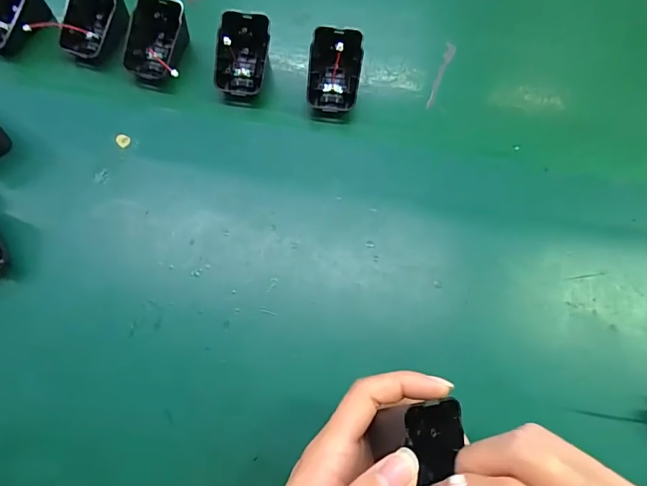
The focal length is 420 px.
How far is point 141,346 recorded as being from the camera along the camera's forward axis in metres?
0.290

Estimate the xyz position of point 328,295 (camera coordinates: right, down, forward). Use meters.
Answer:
(0.003, 0.038, 0.303)

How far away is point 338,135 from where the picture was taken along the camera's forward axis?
0.363m

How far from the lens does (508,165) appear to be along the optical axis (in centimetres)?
35.1

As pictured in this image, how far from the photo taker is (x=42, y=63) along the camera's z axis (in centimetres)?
38.8

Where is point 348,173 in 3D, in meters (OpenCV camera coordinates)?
(0.021, -0.058, 0.345)

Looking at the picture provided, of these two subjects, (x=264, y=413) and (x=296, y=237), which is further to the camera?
(x=296, y=237)

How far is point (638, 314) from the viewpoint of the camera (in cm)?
30.4

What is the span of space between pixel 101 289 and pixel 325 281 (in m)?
0.163

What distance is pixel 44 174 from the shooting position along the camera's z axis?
0.333 meters

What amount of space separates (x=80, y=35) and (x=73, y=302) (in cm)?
24.6

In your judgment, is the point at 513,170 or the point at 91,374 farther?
the point at 513,170

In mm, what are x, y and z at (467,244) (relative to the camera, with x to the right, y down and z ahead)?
(111, 1, 323)

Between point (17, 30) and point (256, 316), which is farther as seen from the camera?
point (17, 30)

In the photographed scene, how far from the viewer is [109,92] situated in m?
0.374

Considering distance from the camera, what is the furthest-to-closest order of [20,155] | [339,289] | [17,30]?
[17,30] > [20,155] > [339,289]

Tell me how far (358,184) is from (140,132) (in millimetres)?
188

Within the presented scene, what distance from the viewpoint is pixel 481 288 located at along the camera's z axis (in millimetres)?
309

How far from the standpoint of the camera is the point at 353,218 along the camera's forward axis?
0.328 metres

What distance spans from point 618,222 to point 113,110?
42.7cm

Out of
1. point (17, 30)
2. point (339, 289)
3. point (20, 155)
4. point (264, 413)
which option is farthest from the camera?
point (17, 30)

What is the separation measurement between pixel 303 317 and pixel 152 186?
0.161 metres

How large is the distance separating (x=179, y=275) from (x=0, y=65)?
10.95 inches
